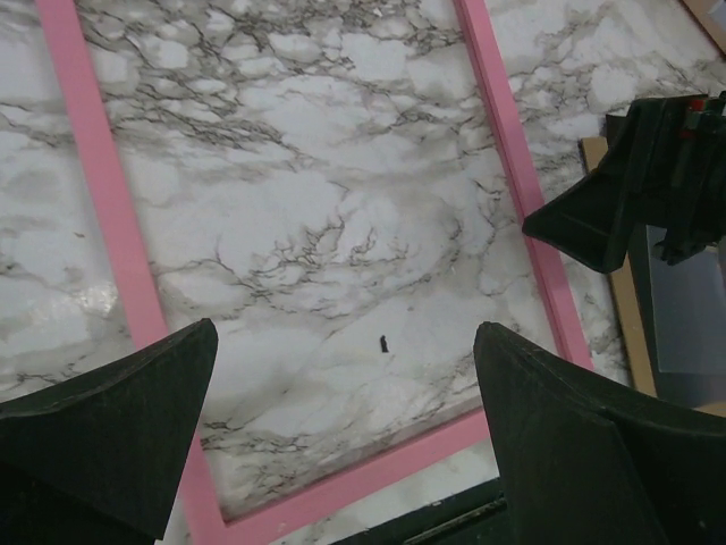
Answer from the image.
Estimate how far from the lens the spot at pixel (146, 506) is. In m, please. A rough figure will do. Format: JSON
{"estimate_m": 0.10}
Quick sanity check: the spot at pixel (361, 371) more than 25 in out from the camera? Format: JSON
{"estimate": false}
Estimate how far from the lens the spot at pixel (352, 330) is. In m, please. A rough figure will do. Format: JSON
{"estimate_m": 0.33}
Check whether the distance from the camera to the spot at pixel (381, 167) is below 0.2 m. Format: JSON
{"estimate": false}
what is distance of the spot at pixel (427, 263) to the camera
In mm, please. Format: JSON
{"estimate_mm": 361}
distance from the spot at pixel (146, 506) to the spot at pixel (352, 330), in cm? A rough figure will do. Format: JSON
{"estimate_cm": 24}
